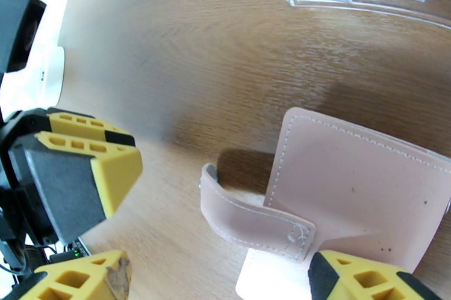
Q1. For a student exercise: find the displacement, in the gripper frame, from the fingertips to the card holder near (354, 186). (Unit: cm)
A1. 4.4 cm to the right, 2.9 cm up and 0.8 cm forward to get there.

